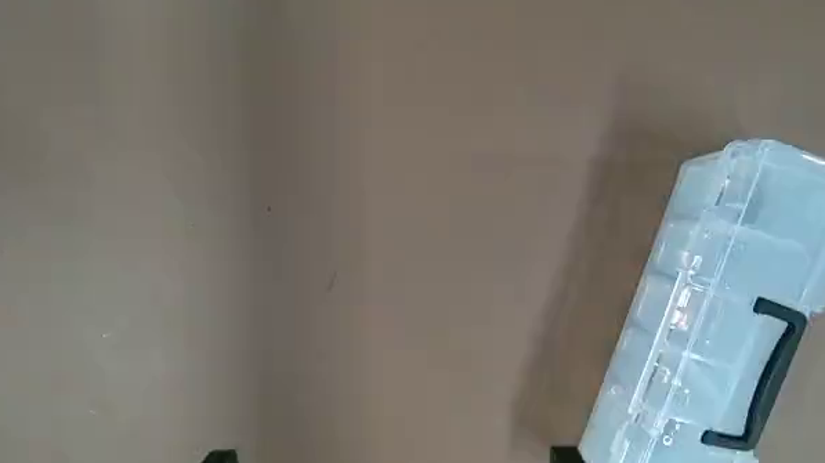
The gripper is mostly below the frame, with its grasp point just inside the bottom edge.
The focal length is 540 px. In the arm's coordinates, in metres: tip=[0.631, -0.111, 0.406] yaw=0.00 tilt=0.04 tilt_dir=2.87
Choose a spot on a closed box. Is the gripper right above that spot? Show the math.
Closed box: pixel (716, 346)
Spot straight below the gripper: (438, 276)
Gap right in the image ~ 0.249 m
Gap up in the image ~ -0.053 m
Image right, in the arm's axes = (cos(yaw), sin(yaw)) = (cos(0.00), sin(0.00)) = (1.000, 0.000)
Image up, in the arm's axes = (-sin(yaw), cos(yaw)) = (0.000, 1.000)
Move = gap right * image right + gap up * image up = 0.249 * (1.000, 0.000) + (-0.053) * (0.000, 1.000) = (0.249, -0.053) m
Goal = tip + move = (0.631, -0.111) + (0.249, -0.053) = (0.880, -0.164) m
Distance to move = sqrt(0.249**2 + (-0.053)**2) = 0.255 m
Lined up (within 0.02 m)? 0.255 >= 0.02, so no
